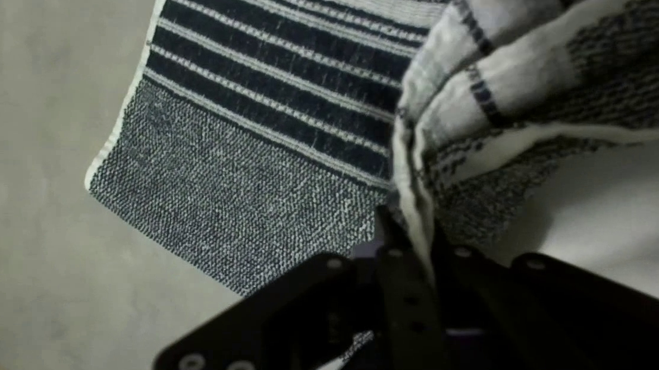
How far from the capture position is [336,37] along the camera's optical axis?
0.26 metres

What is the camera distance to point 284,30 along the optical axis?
0.28 metres

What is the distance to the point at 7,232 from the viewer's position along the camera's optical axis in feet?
1.41

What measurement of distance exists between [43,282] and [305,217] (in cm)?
29.9

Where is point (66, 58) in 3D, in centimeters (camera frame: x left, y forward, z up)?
(22.6, 37.5, 10.9)

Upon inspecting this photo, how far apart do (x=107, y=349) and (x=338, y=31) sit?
0.34 m

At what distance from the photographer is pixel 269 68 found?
0.28 metres

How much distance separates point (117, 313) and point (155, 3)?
0.26 meters

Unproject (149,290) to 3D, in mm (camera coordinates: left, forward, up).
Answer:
(150, 363, -88)

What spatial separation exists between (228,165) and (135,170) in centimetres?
8.7

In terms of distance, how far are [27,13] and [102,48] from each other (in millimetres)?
95

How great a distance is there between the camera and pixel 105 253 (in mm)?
380

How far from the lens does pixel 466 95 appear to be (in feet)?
0.54

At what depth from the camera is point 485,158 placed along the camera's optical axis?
0.17m

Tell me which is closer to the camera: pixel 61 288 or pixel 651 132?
pixel 651 132

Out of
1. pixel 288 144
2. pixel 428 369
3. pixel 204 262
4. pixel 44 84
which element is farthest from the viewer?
pixel 44 84

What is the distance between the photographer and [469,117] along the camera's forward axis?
167mm

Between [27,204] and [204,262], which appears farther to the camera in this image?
[27,204]

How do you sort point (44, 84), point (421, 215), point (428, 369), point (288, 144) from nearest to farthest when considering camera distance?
point (428, 369)
point (421, 215)
point (288, 144)
point (44, 84)

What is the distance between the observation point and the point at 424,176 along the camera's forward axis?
0.530 feet

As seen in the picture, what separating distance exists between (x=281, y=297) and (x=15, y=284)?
17.68 inches

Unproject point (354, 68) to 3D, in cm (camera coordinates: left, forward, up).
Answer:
(-1.5, 25.9, 7.0)

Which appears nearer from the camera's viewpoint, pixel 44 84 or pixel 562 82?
pixel 562 82
